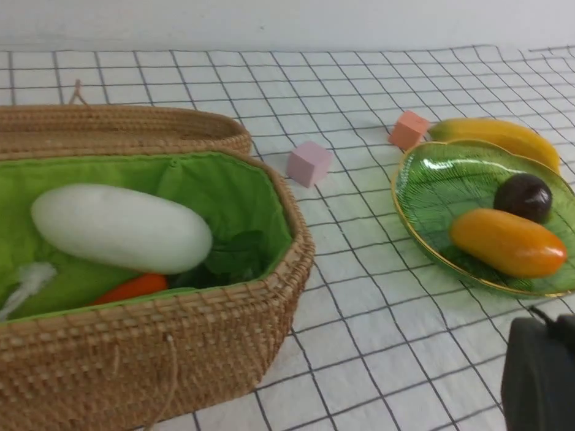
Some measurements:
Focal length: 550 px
Measured point to point, the woven basket @ x=118, y=367 and the white checked cloth @ x=390, y=361 are 0.241 m apart.
The oval orange-yellow toy mango is approximately 0.059 m in width.
Along the camera's viewing axis, the white checked cloth is 0.491 m out.
